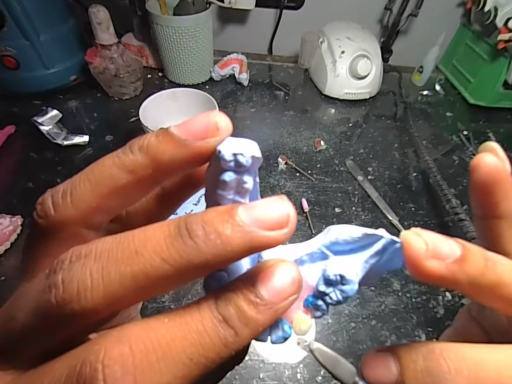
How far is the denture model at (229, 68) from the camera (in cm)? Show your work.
Opposite edges: (210, 71), (249, 71)
Actual size ~ 6.9 cm
Size in the image = 249 - 210 = 39 px
Focal length ~ 260 px
Depth = focal length * actual size / size in the image = 260 * 6.9 / 39 = 46.0 cm
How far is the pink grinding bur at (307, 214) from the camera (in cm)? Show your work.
Opposite edges: (302, 198), (314, 234)
Actual size ~ 4.3 cm
Size in the image = sqrt((314 - 302)**2 + (234 - 198)**2) = 38 px
Depth = focal length * actual size / size in the image = 260 * 4.3 / 38 = 29.4 cm
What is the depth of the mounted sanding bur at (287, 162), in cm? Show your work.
Opposite edges: (280, 155), (314, 181)
Actual size ~ 5.6 cm
Size in the image = sqrt((314 - 280)**2 + (181 - 155)**2) = 43 px
Depth = focal length * actual size / size in the image = 260 * 5.6 / 43 = 33.9 cm
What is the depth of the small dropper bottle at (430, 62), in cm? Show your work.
Opposite edges: (443, 33), (416, 85)
Actual size ~ 10.6 cm
Size in the image = sqrt((443 - 416)**2 + (85 - 33)**2) = 59 px
Depth = focal length * actual size / size in the image = 260 * 10.6 / 59 = 46.7 cm
